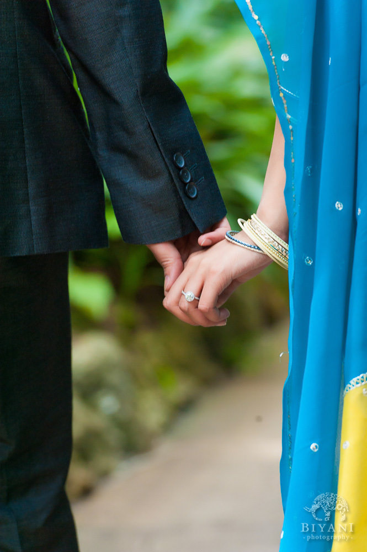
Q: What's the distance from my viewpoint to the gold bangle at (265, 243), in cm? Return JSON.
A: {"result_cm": 93}
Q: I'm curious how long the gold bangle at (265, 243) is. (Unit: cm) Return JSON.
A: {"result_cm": 7}
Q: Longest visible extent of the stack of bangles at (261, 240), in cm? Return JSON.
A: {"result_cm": 6}
